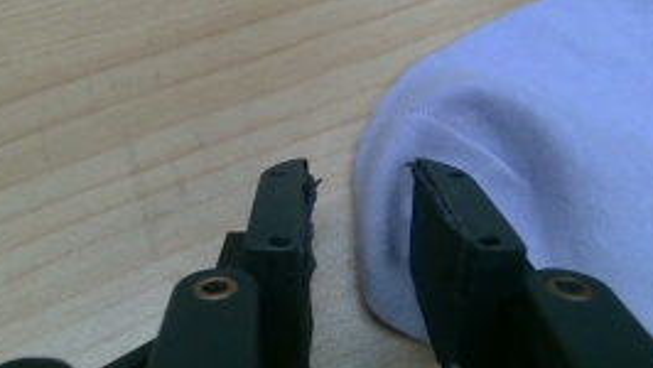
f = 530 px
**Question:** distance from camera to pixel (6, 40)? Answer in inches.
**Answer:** 5.3in.

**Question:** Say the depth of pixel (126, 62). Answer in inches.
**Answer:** Roughly 5.2in.

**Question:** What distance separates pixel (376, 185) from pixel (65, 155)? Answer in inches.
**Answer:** Somewhere around 2.9in.

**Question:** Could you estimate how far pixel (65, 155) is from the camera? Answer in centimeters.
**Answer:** About 12.2cm.

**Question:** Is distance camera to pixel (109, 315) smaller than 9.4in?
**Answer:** yep

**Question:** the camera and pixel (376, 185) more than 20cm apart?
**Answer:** nope

